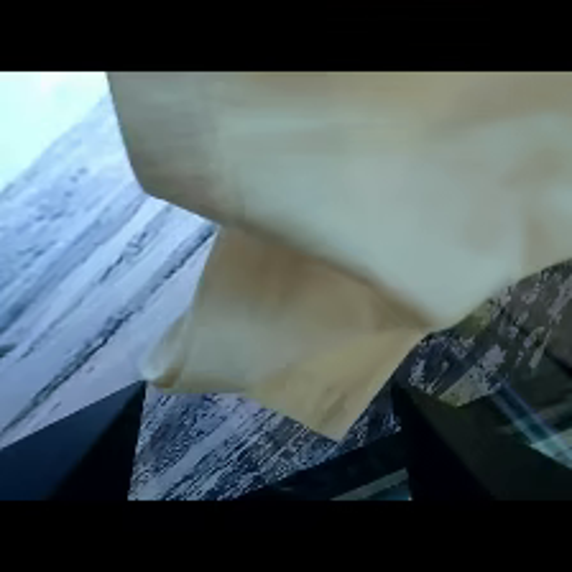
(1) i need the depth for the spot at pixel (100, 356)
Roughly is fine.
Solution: 25 cm
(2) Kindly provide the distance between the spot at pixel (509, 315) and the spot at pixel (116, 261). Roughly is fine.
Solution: 22 cm
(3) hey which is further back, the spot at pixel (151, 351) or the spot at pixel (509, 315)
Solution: The spot at pixel (509, 315)
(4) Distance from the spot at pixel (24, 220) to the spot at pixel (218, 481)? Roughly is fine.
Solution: 18 cm
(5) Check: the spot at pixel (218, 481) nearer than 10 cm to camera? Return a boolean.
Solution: False
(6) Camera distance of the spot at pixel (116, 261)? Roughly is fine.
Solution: 23 cm
